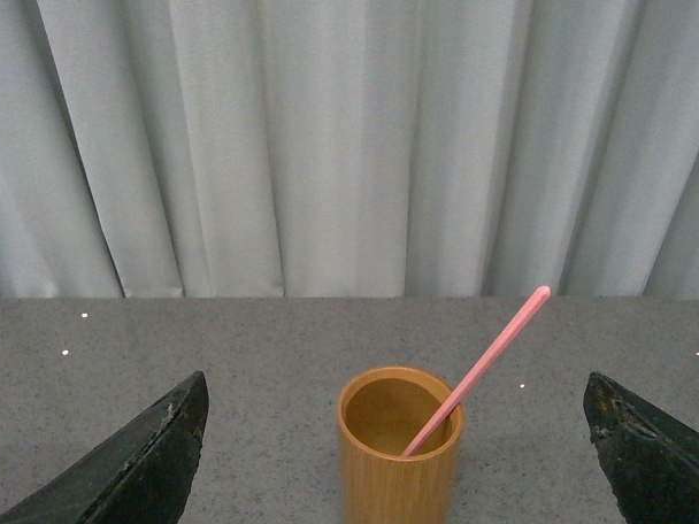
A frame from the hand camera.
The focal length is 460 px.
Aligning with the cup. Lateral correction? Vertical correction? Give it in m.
0.019 meters to the right; 0.188 meters down
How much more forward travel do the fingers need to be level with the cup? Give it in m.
approx. 0.104 meters
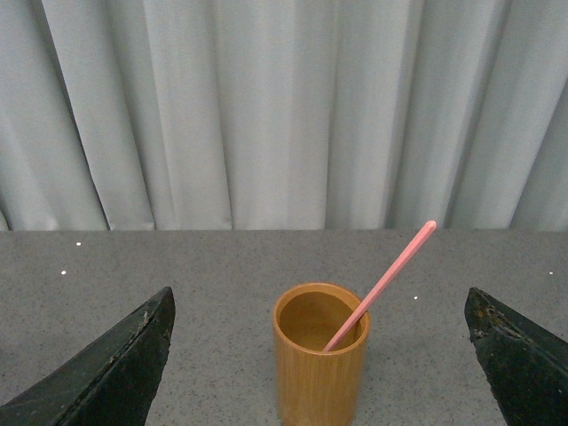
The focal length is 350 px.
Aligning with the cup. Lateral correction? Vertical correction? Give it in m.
0.018 meters to the right; 0.188 meters down
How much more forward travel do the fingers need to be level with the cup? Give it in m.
approx. 0.105 meters
